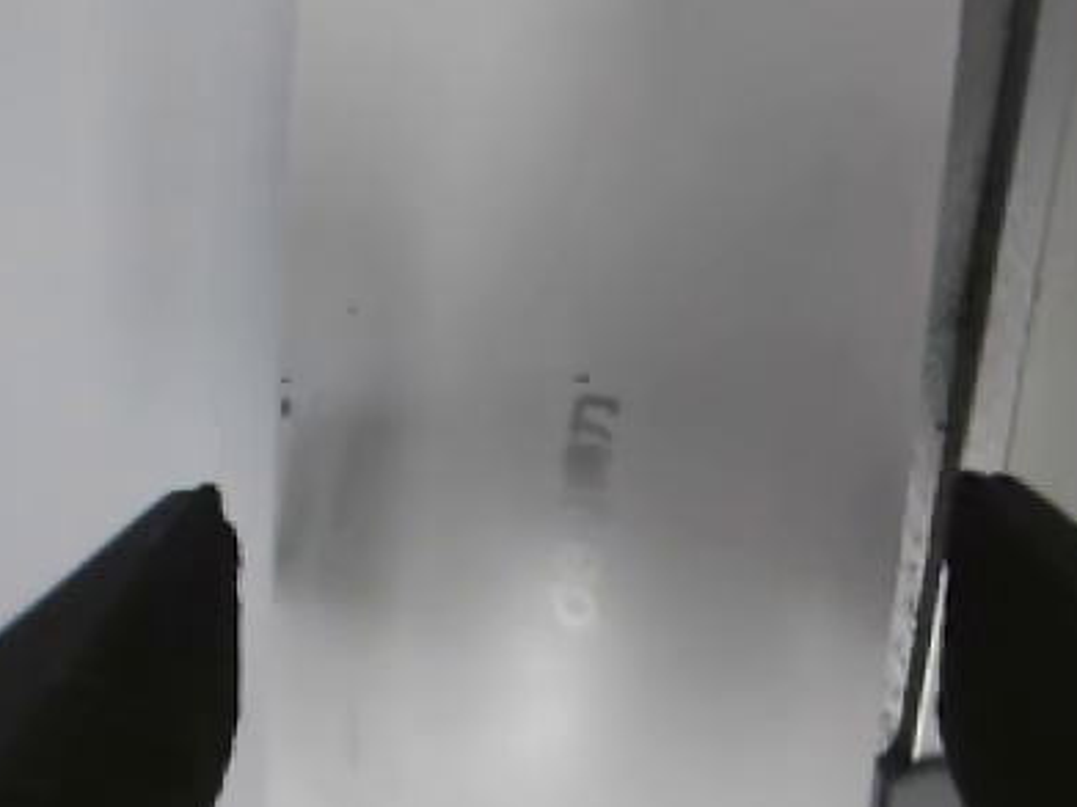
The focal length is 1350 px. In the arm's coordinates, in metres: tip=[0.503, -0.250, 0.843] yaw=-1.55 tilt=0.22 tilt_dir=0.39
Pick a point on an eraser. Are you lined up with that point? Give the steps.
Eraser: pixel (618, 370)
Where the gripper would land: (592, 506)
Gap right in the image ≈ 0.002 m
Gap up in the image ≈ 0.014 m
Image right, in the arm's axes = (cos(yaw), sin(yaw)) = (cos(-1.55), sin(-1.55)) = (0.021, -1.000)
Image up, in the arm's axes = (-sin(yaw), cos(yaw)) = (1.000, 0.021)
Move = gap right × image right + gap up × image up = 0.002 × (0.021, -1.000) + 0.014 × (1.000, 0.021) = (0.014, -0.002) m
New position = tip + move = (0.503, -0.250) + (0.014, -0.002) = (0.517, -0.252) m
Distance to move = √(0.014² + (-0.002)²) = 0.014 m
Lined up (within 0.02 m)? 0.014 < 0.02, so yes
